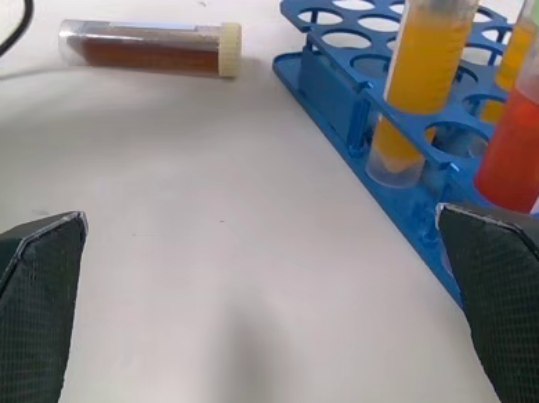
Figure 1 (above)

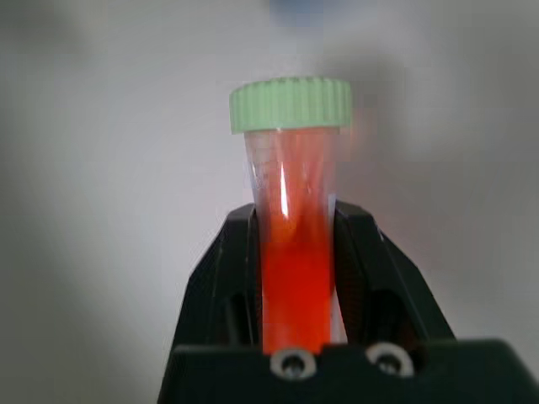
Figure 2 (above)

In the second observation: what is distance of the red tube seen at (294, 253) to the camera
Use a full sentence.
The estimated depth of the red tube seen at (294, 253) from the camera is 8.8 cm.
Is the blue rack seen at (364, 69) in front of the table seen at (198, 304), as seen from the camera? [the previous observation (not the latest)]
no
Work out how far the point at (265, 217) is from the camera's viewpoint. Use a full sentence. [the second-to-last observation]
The distance from the camera to the point at (265, 217) is 24.5 cm.
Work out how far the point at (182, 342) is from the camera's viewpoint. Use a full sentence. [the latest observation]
From where the picture was taken, the point at (182, 342) is about 6.0 cm away.
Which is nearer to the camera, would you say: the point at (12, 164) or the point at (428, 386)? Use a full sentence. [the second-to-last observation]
Measured from the camera, the closer of the point at (12, 164) and the point at (428, 386) is the point at (428, 386).
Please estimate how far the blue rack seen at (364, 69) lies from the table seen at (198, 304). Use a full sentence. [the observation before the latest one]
The real-world distance between the blue rack seen at (364, 69) and the table seen at (198, 304) is approximately 15.4 cm.
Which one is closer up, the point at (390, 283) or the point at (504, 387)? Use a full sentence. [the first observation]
The nearer to the camera, of the point at (390, 283) and the point at (504, 387), is the point at (504, 387).
